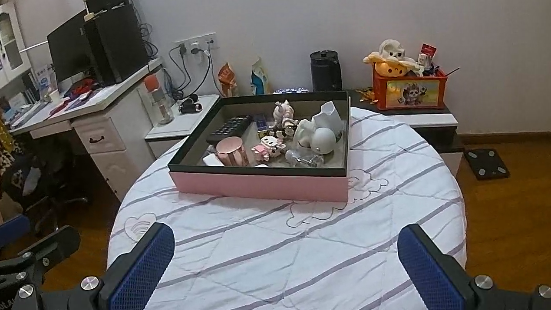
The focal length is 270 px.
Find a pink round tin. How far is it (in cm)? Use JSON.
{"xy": [232, 150], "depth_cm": 41.5}
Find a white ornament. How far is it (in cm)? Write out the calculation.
Location: (321, 130)
Opposite edges: (318, 153), (327, 127)
Apparent span = sqrt((327 - 318)^2 + (153 - 127)^2) = 28 px
Real span: about 4.5 cm
Distance from the camera = focal length * real span / apparent span = 270 * 4.5 / 28 = 43.4 cm
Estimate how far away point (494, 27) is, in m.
0.988
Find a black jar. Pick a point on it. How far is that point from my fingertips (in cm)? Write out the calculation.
Where the fingertips would meet: at (286, 224), depth: about 12.9 cm
Black jar: at (326, 69), depth: about 116.2 cm
Ahead = object depth - fingertip depth = 116.2 - 12.9 = 103.3 cm
Right of the fingertips: about 19.1 cm
Down from the fingertips: about -40.2 cm
Distance = sqrt(ahead^2 + right^2 + down^2) = sqrt(103.3^2 + 19.1^2 + (-40.2)^2) = 112.5 cm
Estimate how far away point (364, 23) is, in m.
1.144
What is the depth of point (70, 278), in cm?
105.4
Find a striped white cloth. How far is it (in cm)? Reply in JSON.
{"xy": [289, 265], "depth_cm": 29.9}
